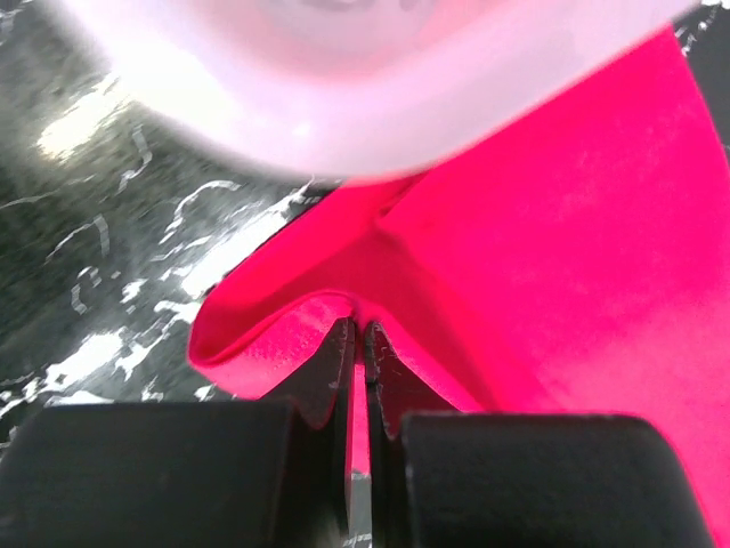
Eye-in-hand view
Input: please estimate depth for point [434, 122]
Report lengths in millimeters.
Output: 169 mm, roughly.
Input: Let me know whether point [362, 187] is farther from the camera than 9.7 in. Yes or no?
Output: no
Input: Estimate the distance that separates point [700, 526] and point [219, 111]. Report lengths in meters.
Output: Around 0.170 m, point to point.
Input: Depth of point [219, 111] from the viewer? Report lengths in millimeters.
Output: I'd say 160 mm.
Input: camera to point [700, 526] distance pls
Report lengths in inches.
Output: About 1.1 in.
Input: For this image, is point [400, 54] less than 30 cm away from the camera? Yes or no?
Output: yes
